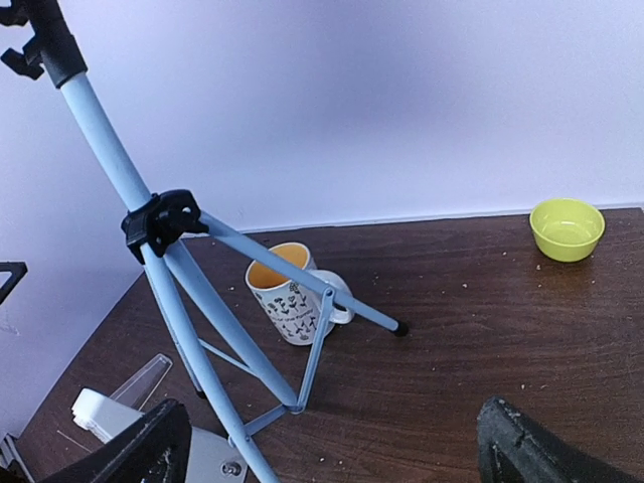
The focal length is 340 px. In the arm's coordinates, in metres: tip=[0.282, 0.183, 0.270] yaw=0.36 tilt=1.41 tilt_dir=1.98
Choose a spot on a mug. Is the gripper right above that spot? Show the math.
Mug: pixel (289, 304)
Spot straight below the gripper: below the picture
Gap right in the picture: about -0.106 m
Gap up in the picture: about 0.248 m
Picture right, in the arm's axes = (cos(yaw), sin(yaw)) = (cos(0.36), sin(0.36)) = (0.936, 0.352)
Picture up, in the arm's axes = (-sin(yaw), cos(yaw)) = (-0.352, 0.936)
Move = gap right * picture right + gap up * picture up = -0.106 * (0.936, 0.352) + 0.248 * (-0.352, 0.936) = (-0.187, 0.195) m
Target = tip + move = (0.282, 0.183) + (-0.187, 0.195) = (0.095, 0.378) m
Distance to move = sqrt((-0.187)^2 + 0.195^2) = 0.270 m
Lined up (within 0.02 m)? 0.270 >= 0.02, so no
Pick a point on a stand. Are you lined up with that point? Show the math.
Stand: pixel (157, 218)
Spot straight below the gripper: below the picture
Gap right in the picture: about -0.102 m
Gap up in the picture: about 0.125 m
Picture right, in the arm's axes = (cos(yaw), sin(yaw)) = (cos(0.36), sin(0.36)) = (0.936, 0.352)
Picture up, in the arm's axes = (-sin(yaw), cos(yaw)) = (-0.352, 0.936)
Move = gap right * picture right + gap up * picture up = -0.102 * (0.936, 0.352) + 0.125 * (-0.352, 0.936) = (-0.139, 0.081) m
Target = tip + move = (0.282, 0.183) + (-0.139, 0.081) = (0.143, 0.264) m
Distance to move = sqrt((-0.139)^2 + 0.081^2) = 0.161 m
Lined up (within 0.02 m)? 0.161 >= 0.02, so no
